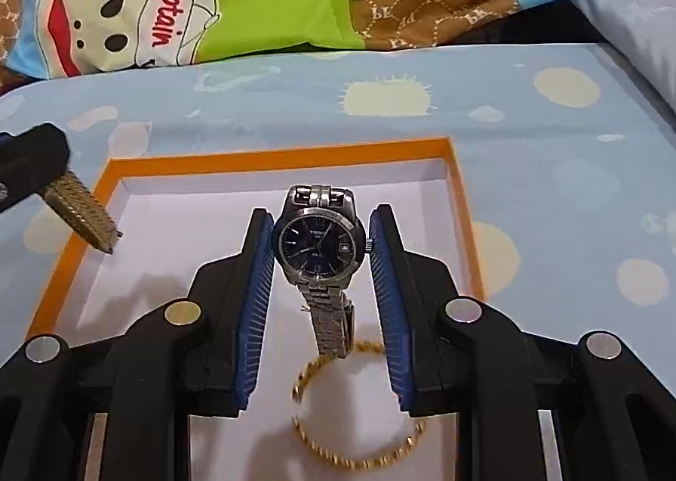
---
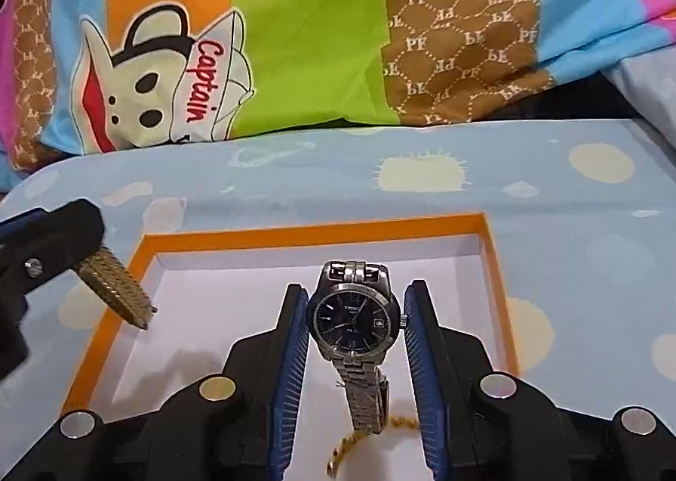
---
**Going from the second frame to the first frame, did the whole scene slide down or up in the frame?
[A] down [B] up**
B

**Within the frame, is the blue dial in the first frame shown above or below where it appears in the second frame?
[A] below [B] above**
B

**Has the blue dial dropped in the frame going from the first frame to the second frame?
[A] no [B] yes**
B

